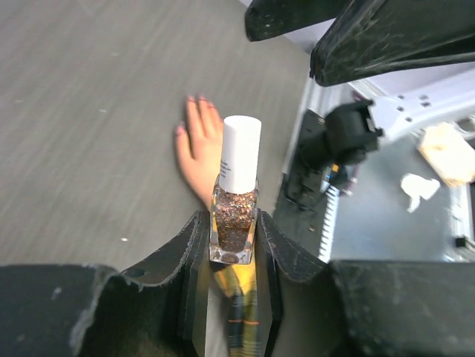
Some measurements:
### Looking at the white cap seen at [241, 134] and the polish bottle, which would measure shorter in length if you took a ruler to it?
white cap

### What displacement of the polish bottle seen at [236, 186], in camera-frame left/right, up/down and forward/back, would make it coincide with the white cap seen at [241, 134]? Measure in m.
0.002 to the right; 0.020 up; 0.009 back

